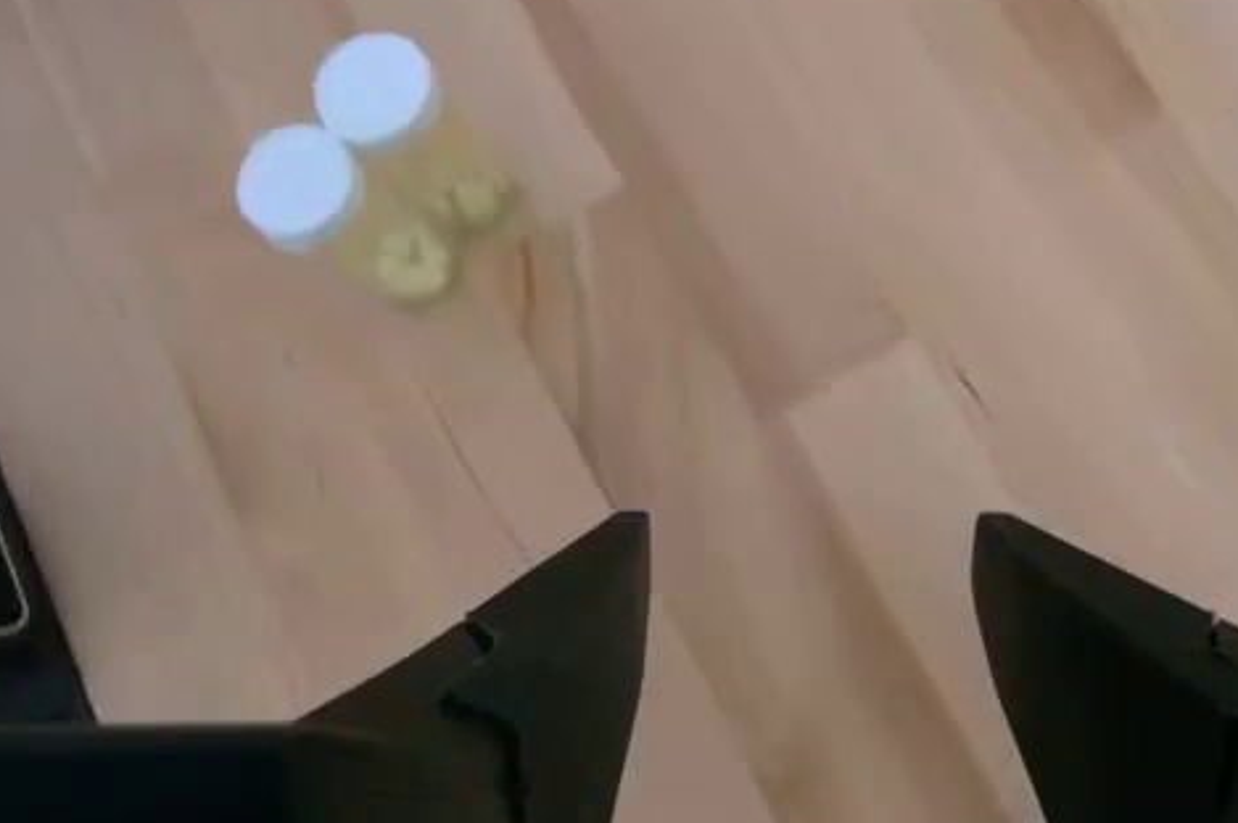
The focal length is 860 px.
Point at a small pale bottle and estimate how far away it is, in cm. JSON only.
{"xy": [310, 204], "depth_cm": 18.3}
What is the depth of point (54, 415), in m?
0.247
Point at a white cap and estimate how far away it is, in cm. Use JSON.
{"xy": [373, 85], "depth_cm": 18.7}
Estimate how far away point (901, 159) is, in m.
0.242
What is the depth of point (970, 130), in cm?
24.2
